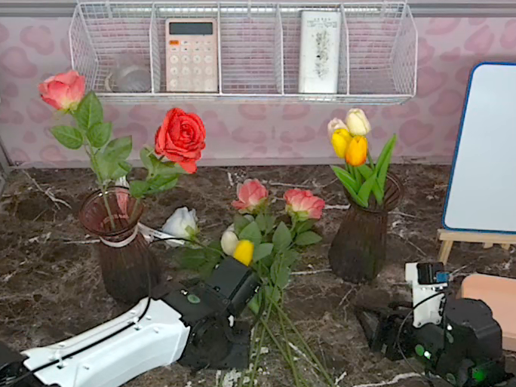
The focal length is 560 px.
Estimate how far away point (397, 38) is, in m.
0.993
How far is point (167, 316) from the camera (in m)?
0.613
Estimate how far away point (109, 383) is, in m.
0.527
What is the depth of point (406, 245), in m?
1.093
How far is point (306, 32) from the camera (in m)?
0.938
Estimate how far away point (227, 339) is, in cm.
75.8
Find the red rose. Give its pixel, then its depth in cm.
(180, 136), 73.8 cm
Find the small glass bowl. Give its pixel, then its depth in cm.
(127, 80), 94.0 cm
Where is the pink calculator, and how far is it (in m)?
(193, 47), 0.954 m
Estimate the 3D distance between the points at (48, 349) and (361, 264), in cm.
62.5
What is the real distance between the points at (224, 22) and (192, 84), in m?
0.122
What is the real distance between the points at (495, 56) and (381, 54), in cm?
22.8
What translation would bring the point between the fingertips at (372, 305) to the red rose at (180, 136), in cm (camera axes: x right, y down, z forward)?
-28.7, -24.9, -16.1
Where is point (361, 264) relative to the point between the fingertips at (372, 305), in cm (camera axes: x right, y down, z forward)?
0.3, -5.7, 9.7
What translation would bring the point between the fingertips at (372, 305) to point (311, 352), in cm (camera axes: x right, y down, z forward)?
-9.2, 8.7, 4.9
